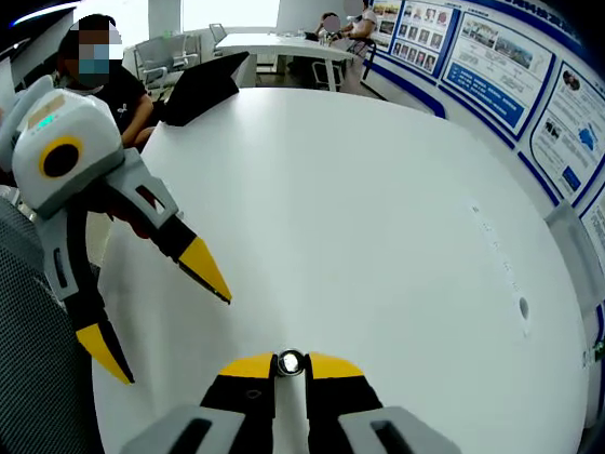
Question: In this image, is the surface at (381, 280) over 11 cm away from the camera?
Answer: yes

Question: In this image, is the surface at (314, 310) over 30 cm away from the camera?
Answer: no

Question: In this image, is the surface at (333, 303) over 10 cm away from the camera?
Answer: yes

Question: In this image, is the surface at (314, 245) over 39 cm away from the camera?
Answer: no

